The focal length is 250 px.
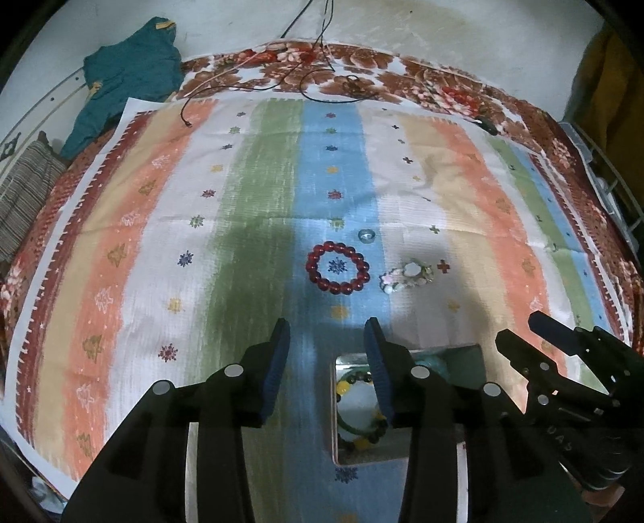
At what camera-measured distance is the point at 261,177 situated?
1.151ft

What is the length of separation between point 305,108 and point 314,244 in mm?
364

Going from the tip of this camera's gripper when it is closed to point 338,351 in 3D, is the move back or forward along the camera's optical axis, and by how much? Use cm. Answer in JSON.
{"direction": "forward", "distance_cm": 11.3}

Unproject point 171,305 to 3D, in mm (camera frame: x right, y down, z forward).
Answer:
(-177, 46, 240)

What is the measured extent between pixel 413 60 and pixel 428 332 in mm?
879

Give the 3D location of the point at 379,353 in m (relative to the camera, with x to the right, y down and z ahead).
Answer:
(0.022, 0.036, 0.096)

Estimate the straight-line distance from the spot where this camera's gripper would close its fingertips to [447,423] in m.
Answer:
0.084

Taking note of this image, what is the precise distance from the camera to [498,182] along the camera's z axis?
0.423 meters

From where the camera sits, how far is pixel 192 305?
9.60 inches

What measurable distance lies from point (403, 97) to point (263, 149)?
0.461 metres

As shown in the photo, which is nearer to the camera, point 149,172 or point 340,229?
point 340,229

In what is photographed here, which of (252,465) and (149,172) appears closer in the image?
(252,465)

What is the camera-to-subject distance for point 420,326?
10.31 inches

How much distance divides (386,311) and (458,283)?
112 mm

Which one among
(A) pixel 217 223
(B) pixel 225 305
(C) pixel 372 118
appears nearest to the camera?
(B) pixel 225 305

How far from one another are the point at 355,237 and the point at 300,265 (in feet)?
0.263

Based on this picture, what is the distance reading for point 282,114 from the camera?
0.446m

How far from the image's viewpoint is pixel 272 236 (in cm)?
30.1

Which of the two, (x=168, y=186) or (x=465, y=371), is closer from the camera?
(x=465, y=371)

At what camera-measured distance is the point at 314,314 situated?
0.853ft

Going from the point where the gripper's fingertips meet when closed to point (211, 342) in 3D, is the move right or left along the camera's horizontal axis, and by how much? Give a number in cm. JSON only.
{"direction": "left", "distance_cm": 11.8}

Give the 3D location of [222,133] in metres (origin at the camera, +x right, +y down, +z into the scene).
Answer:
(-0.201, -0.256, 0.401)

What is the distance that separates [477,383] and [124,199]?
0.553 metres

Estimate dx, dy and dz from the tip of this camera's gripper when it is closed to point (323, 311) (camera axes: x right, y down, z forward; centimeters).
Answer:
(-0.3, 1.4, 13.3)

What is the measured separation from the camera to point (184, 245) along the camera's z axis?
27.9cm

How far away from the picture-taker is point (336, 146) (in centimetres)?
40.6

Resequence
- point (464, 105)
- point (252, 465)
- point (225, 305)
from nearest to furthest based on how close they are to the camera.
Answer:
point (252, 465)
point (225, 305)
point (464, 105)
